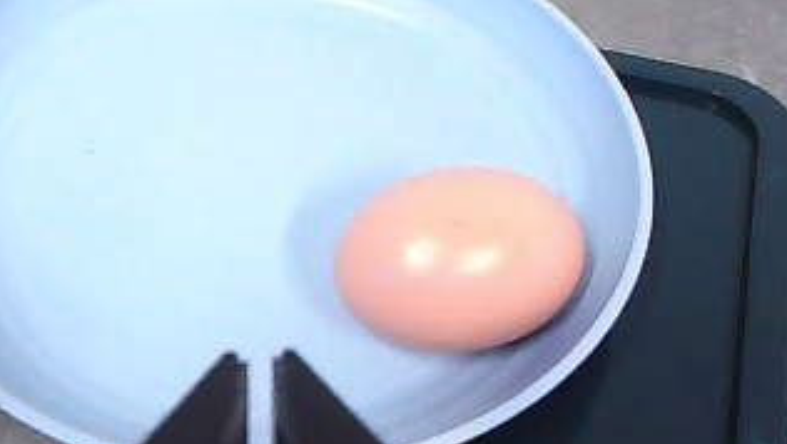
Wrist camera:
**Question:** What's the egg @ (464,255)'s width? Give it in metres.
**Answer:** 0.058 m.

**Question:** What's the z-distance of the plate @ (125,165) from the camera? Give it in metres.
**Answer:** 0.318 m.

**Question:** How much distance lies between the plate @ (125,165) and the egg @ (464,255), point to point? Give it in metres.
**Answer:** 0.107 m.

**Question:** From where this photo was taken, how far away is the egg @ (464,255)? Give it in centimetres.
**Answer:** 25.5 cm.

